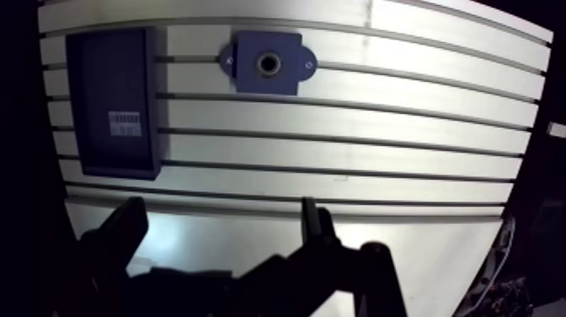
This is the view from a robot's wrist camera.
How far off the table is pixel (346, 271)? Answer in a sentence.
Relative to the table, the height of pixel (346, 271) is 12.5 inches.
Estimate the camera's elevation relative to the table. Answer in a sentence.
The camera is 16.0 inches above the table.
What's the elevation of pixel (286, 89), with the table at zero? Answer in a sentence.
Pixel (286, 89) is 1.0 inches above the table.
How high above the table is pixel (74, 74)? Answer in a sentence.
Relative to the table, the height of pixel (74, 74) is 0.9 inches.
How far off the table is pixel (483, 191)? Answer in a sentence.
Pixel (483, 191) is 0.0 inches above the table.
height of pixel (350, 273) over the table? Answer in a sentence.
Measured up from the table, pixel (350, 273) is at 12.5 inches.
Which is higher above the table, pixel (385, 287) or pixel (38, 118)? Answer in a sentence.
Of pixel (385, 287) and pixel (38, 118), pixel (385, 287) is higher.
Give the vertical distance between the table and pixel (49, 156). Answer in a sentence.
Pixel (49, 156) is 0.7 inches above the table.
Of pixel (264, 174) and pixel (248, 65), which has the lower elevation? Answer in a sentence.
The one that's lower is pixel (264, 174).
